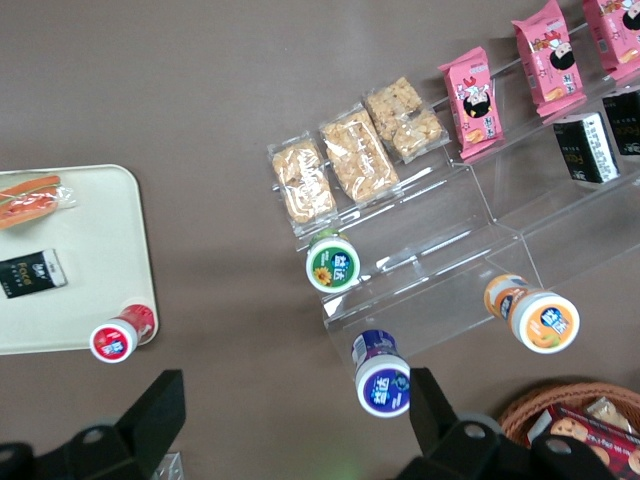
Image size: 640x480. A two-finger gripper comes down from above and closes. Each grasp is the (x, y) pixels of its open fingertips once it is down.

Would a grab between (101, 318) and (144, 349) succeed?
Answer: Yes

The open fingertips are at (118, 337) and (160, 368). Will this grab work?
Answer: No

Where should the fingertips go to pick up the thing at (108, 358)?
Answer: [[103, 313], [142, 354]]

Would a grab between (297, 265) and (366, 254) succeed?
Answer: Yes

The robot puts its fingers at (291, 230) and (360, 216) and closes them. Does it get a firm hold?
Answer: No

